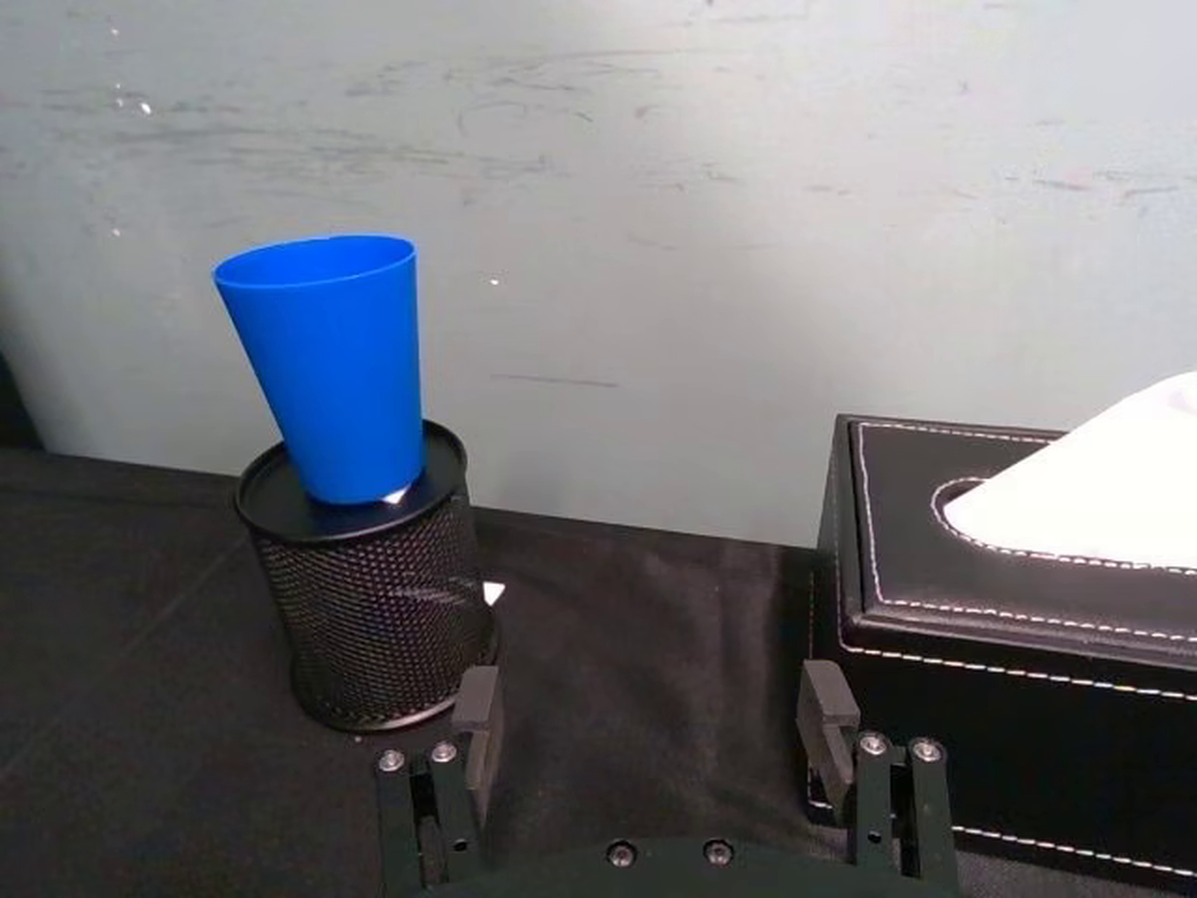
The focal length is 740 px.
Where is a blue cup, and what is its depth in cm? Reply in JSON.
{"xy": [337, 365], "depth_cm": 22.4}
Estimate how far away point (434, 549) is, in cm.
26.0
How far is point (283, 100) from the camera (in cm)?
60.8
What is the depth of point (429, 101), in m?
0.574
